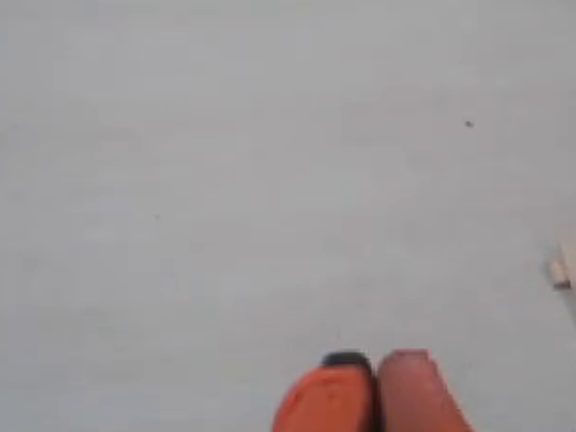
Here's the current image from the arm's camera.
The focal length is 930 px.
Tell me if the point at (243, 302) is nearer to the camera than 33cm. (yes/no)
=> No
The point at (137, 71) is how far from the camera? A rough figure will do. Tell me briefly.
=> About 65cm.
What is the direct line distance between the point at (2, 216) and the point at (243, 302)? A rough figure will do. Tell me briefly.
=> 15cm
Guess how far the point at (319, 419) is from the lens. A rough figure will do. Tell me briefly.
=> About 10cm from the camera.
